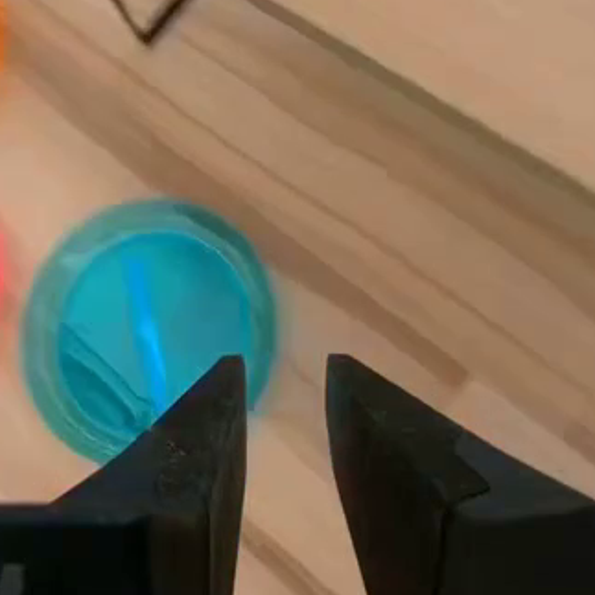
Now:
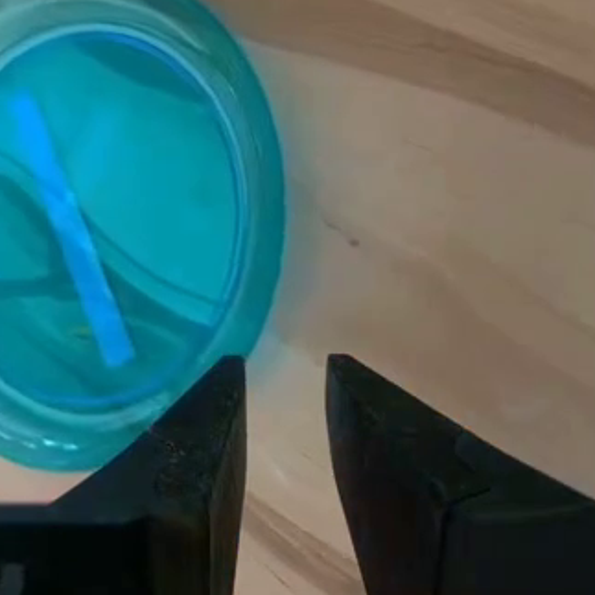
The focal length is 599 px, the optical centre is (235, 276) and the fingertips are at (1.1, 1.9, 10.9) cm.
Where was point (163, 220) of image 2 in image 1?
[204, 346]
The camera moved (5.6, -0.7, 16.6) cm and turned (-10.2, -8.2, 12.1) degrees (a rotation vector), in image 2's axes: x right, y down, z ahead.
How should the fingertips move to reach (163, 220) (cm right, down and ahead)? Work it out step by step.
In image 1: (204, 346)
Lens distortion: small
Corrected for the turn = (204, 346) rotated by (10.2, 8.2, -12.1) degrees = (294, 236)
Shift in x = 294 - 163 = 131 px
Pixels from centre = 294 - 235 = 59 px
Depth = (focal length * move right - pixels from centre * move ahead) / shift = (599 * 5.6 - 59 * 16.6) / 131 = (3354.4 - 979.4) / 131 = 2375 / 131 = 18.1 cm
Right of the camera = (x - centre x) * depth / focal length = (163 - 235) * 18.1 / 599 = -2.2 cm
Down from the camera = (y - centre y) * depth / focal length = (220 - 276) * 18.1 / 599 = -1.7 cm
Offset = (right, down, depth) - fingertips = (-2.2, -1.7, 18.1) - (1.1, 1.9, 10.9) = (-3.3, -3.6, 7.2) cm
Between the fingers? no
